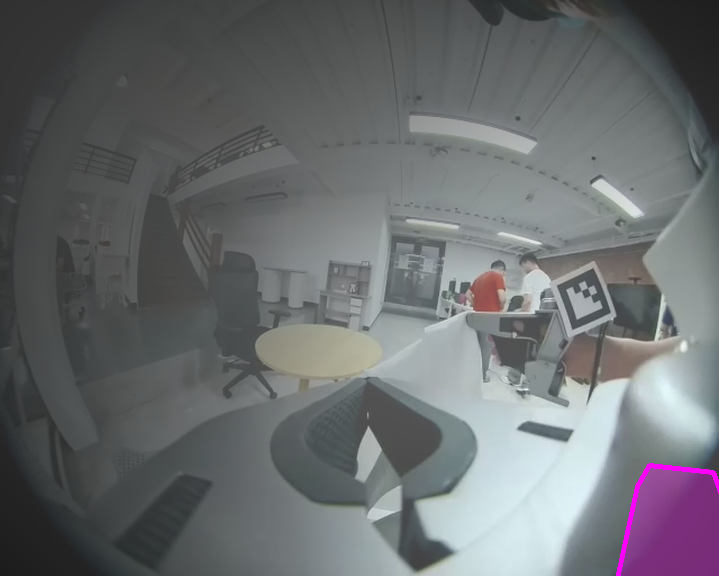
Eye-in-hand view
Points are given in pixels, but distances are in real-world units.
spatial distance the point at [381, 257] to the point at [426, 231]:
2.13 m.
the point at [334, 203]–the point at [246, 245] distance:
2.54 m.
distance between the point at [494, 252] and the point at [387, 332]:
4.18 m.
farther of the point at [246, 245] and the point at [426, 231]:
The point at [426, 231].
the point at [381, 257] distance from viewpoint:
3.61 m.
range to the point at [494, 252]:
4.35 m.
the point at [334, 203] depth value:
3.35 m.
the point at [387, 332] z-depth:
3.40 m.
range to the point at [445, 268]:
4.77 m.
